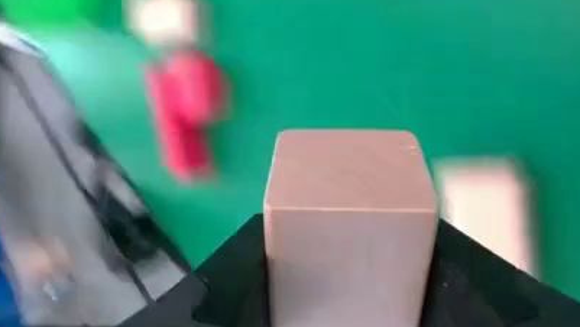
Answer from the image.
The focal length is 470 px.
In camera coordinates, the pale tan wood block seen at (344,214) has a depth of 7.8 centimetres.
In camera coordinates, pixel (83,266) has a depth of 260.0 centimetres.
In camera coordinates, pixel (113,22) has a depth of 39.9 centimetres.
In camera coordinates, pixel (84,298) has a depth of 266.5 centimetres.
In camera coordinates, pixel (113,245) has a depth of 35.3 centimetres.
